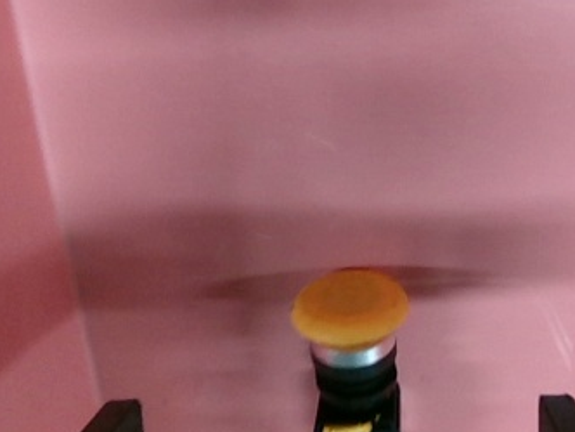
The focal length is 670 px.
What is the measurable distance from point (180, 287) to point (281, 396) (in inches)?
2.36

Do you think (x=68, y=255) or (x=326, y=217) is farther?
(x=68, y=255)

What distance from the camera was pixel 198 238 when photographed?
24.9 centimetres

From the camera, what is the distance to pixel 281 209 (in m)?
0.239

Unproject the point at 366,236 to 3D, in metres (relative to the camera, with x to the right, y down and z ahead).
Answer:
(0.029, 0.007, 0.239)

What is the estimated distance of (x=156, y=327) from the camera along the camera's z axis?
26.9cm

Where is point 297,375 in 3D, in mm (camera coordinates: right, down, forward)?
(5, 62, 268)

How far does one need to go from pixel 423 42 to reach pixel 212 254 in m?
0.107

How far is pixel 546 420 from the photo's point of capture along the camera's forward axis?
0.450 ft

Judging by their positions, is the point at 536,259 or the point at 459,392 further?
the point at 459,392

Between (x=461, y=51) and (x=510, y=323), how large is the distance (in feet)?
0.342

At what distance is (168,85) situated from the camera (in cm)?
22.6

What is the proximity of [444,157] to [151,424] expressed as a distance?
0.539 feet

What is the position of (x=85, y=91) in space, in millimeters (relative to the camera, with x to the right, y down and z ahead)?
(-66, -42, 231)

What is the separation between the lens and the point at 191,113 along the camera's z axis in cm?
22.9

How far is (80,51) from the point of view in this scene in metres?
0.225

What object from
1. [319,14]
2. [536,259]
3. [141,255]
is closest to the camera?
[319,14]

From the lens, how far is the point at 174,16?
216mm

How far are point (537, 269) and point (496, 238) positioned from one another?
0.065 ft

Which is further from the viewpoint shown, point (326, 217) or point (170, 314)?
point (170, 314)

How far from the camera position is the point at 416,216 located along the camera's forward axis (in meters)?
0.232

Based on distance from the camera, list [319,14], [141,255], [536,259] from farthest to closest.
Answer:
[141,255] → [536,259] → [319,14]

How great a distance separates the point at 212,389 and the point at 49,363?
0.199 ft
